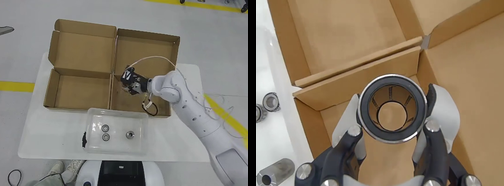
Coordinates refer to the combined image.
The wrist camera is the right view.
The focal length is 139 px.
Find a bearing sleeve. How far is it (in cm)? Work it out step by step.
Location: (369, 124)
Edge pixels: (388, 143), (396, 74)
Size in pixels = √((396 − 388)² + (143 − 74)²) = 69 px
Physical size ≈ 4.8 cm
Depth = focal length × physical size ÷ size in pixels = 139 × 4.8 ÷ 69 = 9.7 cm
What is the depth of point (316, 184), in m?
0.069
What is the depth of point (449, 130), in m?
0.086
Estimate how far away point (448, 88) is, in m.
0.191
